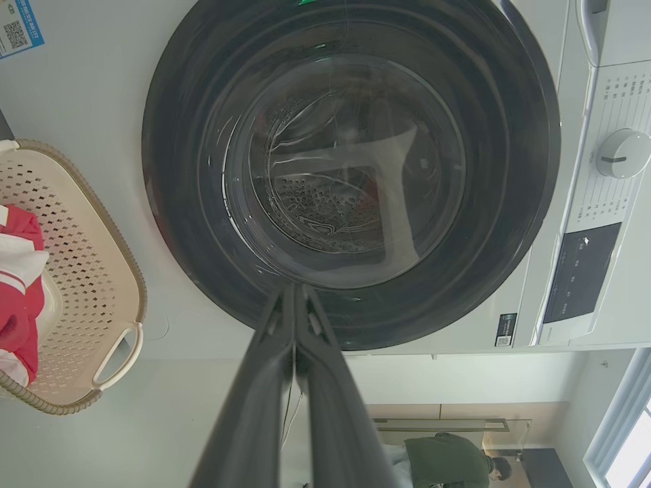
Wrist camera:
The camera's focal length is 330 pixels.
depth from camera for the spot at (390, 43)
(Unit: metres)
Approximately 0.354 m.

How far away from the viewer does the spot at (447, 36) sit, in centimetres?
Approximately 33.8 cm.

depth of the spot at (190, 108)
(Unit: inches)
Approximately 14.0 in.

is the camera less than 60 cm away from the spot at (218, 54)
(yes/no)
Yes.

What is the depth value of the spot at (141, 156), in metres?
I'd say 0.402 m.

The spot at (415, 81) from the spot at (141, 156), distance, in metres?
They're about 0.340 m apart.

